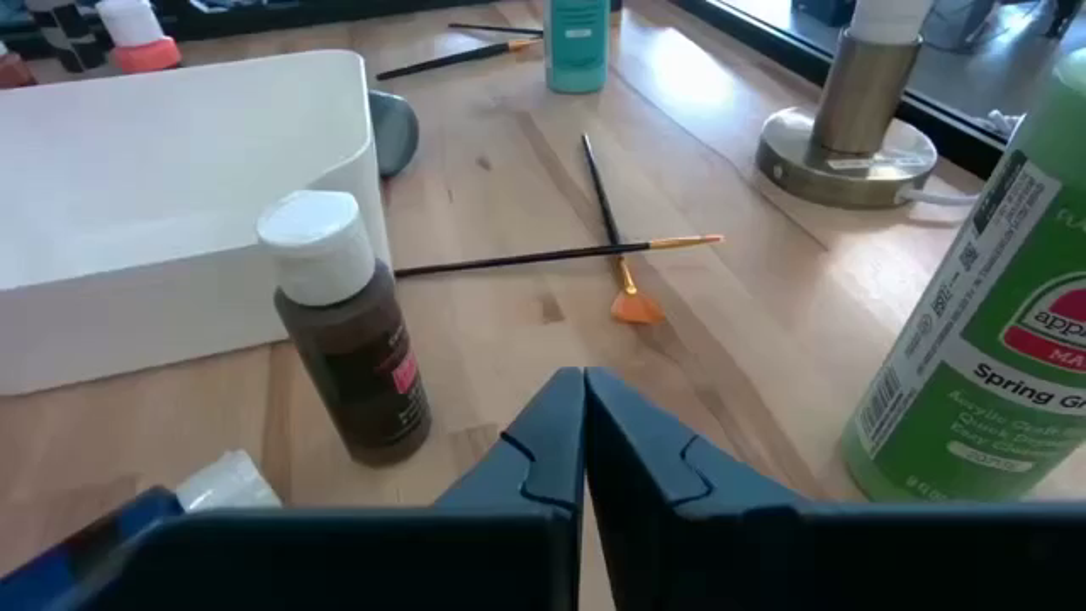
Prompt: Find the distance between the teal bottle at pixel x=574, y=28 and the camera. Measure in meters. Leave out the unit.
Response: 0.400

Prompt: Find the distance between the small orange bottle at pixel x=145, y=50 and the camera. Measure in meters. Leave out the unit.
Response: 0.327

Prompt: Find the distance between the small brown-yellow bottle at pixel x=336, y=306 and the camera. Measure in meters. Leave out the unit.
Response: 0.153

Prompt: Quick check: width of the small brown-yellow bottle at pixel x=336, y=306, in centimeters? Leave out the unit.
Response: 3.2

